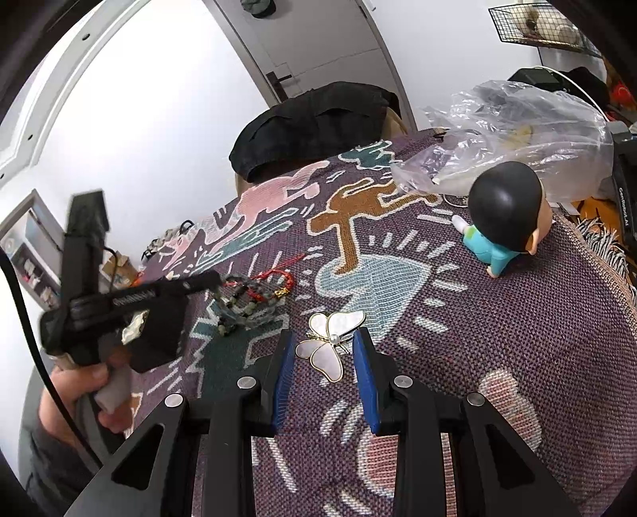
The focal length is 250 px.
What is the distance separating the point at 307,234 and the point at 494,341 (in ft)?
0.833

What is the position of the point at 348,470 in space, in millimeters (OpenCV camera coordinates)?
(16, 124, 117)

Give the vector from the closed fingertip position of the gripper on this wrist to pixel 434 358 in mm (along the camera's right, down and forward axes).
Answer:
(74, 20, 16)

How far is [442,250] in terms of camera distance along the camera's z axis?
20.6cm

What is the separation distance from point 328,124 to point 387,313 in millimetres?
547

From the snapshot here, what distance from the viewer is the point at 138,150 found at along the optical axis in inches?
52.01

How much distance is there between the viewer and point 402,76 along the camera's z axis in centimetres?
114.5

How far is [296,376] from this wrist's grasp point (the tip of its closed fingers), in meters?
0.075

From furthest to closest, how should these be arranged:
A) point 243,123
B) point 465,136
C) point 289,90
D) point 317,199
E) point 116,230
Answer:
point 116,230 → point 243,123 → point 289,90 → point 317,199 → point 465,136

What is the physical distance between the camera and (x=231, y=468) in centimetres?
4.2

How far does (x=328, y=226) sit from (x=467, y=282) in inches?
7.49

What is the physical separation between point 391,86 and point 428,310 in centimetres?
171.3

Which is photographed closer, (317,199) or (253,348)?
(253,348)

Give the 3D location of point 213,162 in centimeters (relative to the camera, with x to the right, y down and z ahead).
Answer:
(-79.3, -81.5, 152.5)

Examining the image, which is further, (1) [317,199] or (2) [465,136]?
(1) [317,199]

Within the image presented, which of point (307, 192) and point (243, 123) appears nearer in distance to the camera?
point (307, 192)

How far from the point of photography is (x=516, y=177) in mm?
110

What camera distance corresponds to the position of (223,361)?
0.751 feet

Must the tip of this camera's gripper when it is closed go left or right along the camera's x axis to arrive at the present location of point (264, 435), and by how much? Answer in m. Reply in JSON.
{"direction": "left", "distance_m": 0.020}

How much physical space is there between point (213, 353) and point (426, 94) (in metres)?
1.519

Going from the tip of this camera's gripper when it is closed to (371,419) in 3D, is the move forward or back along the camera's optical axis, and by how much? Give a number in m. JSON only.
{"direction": "back", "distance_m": 0.060}

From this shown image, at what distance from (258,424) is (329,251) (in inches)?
8.87

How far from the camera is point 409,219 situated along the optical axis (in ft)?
0.838

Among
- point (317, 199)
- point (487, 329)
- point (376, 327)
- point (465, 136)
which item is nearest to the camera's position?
point (487, 329)

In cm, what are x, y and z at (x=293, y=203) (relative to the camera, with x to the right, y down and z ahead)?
(-5.0, -12.1, 41.0)

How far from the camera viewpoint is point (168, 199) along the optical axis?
1.654 meters

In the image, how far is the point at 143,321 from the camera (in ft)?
0.844
